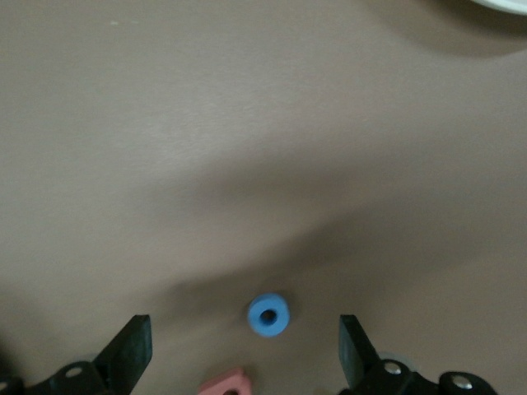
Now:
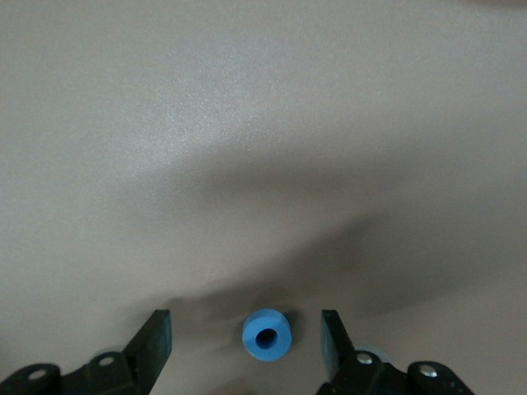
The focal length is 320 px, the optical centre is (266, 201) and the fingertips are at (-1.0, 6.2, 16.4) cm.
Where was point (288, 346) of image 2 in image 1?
[287, 323]
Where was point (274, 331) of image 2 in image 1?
[275, 311]
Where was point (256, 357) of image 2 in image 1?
[259, 333]
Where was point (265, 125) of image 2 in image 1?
[268, 133]
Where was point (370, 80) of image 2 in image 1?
[365, 92]
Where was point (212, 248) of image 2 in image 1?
[218, 238]
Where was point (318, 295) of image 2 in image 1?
[317, 277]
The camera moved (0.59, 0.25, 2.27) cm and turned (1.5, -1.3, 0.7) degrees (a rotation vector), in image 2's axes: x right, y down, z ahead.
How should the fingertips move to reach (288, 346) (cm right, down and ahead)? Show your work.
Same point in image 1: (287, 323)
Lens distortion: small
Without the rotation = (287, 323) rotated by (-1.5, 1.3, -0.7) degrees = (296, 333)
Shift in y = 333 − 346 = -13 px
Pixels from centre = 333 − 201 = 132 px
Depth = (focal length × move down − pixels from centre × move ahead) / shift = (320 × 0.25 − 132 × 2.27) / (-13) = (80 − 299.64) / (-13) = -219.64 / (-13) = 16.9 cm
Right of the camera = (x − centre x) × depth / focal length = (288 − 266) × 16.9 / 320 = 1.2 cm
Down from the camera = (y − centre y) × depth / focal length = (346 − 201) × 16.9 / 320 = 7.7 cm
Offset = (right, down, depth) − fingertips = (1.2, 7.7, 16.9) − (-1.0, 6.2, 16.4) = (2.2, 1.5, 0.5) cm
Between the fingers? maybe
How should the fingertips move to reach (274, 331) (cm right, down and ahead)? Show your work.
Same point in image 1: (275, 311)
Lens distortion: small
Without the rotation = (275, 311) rotated by (-1.5, 1.3, -0.7) degrees = (284, 320)
Shift in y = 320 − 331 = -11 px
Pixels from centre = 320 − 201 = 119 px
Depth = (focal length × move down − pixels from centre × move ahead) / shift = (320 × 0.25 − 119 × 2.27) / (-11) = (80 − 270.13) / (-11) = -190.13 / (-11) = 17.3 cm
Right of the camera = (x − centre x) × depth / focal length = (274 − 266) × 17.3 / 320 = 0.4 cm
Down from the camera = (y − centre y) × depth / focal length = (331 − 201) × 17.3 / 320 = 7.0 cm
Offset = (right, down, depth) − fingertips = (0.4, 7.0, 17.3) − (-1.0, 6.2, 16.4) = (1.4, 0.8, 0.9) cm
Between the fingers? maybe
